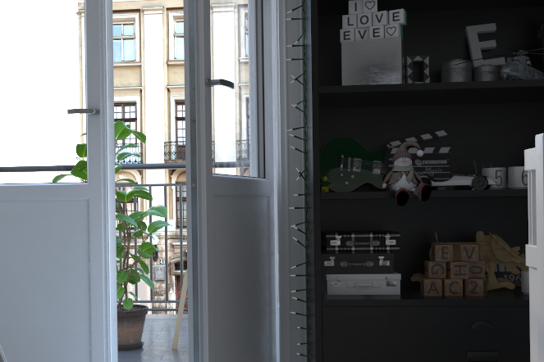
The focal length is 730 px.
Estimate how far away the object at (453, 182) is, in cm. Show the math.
Edge pixels: (422, 182), (494, 182)
Actual size ≈ 20.9 cm
Size in pixels = 494 − 422 = 72 px
Depth = focal length × actual size / size in pixels = 730 × 20.9 / 72 = 211.9 cm
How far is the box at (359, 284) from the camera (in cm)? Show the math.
Edge pixels: (326, 284), (400, 284)
Actual size ≈ 22.6 cm
Size in pixels = 400 − 326 = 74 px
Depth = focal length × actual size / size in pixels = 730 × 22.6 / 74 = 222.9 cm
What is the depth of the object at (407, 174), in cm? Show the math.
Edge pixels: (405, 141), (405, 204)
Actual size ≈ 17.7 cm
Size in pixels = 204 − 141 = 63 px
Depth = focal length × actual size / size in pixels = 730 × 17.7 / 63 = 205.1 cm
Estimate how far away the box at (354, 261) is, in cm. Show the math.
Edge pixels: (323, 264), (394, 262)
Actual size ≈ 21.8 cm
Size in pixels = √((394 − 323)² + (264 − 262)²) = 71 px
Depth = focal length × actual size / size in pixels = 730 × 21.8 / 71 = 224.1 cm
